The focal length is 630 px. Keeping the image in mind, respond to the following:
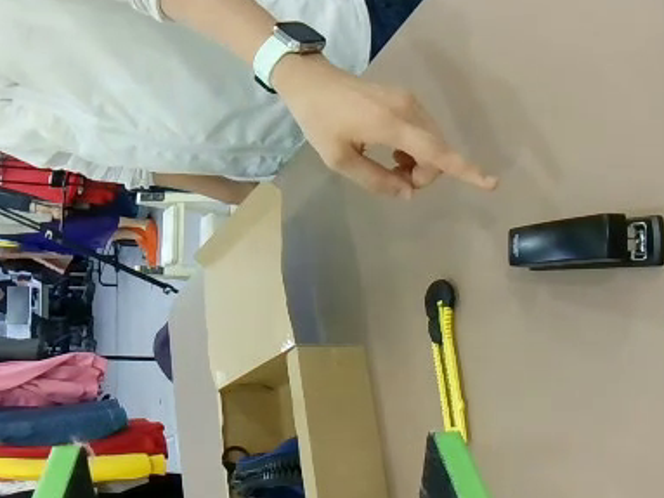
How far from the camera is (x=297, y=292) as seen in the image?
81.4 centimetres

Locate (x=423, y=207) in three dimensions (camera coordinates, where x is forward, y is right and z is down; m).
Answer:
(0.601, 0.089, -0.040)

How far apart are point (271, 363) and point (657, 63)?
0.505 meters

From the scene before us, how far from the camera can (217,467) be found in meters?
1.037

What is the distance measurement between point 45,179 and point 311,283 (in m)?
4.042

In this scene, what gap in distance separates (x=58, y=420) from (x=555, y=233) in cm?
202.5

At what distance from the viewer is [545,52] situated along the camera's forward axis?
1.544ft

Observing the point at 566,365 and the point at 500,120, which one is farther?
the point at 500,120

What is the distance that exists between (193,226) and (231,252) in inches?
97.97

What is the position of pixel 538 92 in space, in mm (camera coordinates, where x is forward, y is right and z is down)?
(477, 167, -124)

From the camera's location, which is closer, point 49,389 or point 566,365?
point 566,365

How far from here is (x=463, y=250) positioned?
1.806 feet

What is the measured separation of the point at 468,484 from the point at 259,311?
2.002 feet

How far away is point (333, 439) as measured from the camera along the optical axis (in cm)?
61.1

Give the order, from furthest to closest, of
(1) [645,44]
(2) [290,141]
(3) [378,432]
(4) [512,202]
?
(2) [290,141] → (3) [378,432] → (4) [512,202] → (1) [645,44]

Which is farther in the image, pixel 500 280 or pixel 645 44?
pixel 500 280

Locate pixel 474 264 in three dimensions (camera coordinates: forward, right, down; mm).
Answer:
(539, 124, 13)

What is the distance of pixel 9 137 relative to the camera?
27.45 inches

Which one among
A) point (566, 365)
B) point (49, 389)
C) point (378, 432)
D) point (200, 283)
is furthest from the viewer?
point (49, 389)

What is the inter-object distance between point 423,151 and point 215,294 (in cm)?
46.6

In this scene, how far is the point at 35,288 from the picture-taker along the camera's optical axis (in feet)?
20.135

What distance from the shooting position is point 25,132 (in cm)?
70.2

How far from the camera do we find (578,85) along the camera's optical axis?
0.443 meters
